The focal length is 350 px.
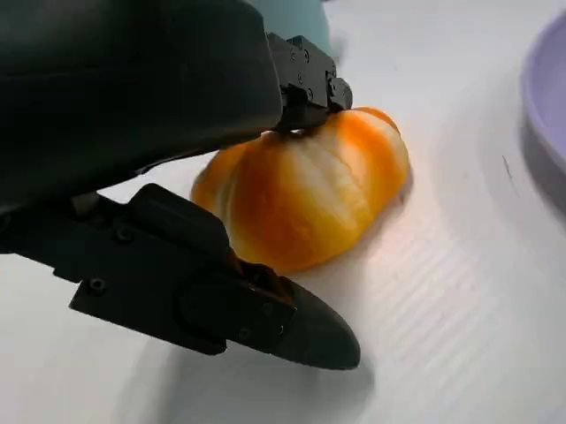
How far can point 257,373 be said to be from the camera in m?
0.14

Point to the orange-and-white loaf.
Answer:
(309, 199)

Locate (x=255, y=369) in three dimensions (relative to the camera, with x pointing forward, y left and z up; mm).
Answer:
(144, 14, -65)

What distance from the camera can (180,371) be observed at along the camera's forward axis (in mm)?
159

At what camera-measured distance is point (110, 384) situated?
17.2cm

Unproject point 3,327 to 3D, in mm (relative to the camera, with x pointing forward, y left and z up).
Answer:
(245, 202, -82)

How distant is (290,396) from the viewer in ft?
0.43

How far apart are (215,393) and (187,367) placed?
21 millimetres

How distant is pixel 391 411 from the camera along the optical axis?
114mm

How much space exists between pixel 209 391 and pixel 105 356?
75 mm

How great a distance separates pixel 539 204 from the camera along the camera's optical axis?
13.5cm

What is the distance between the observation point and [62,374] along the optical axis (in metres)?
0.19

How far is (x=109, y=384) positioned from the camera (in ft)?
0.56
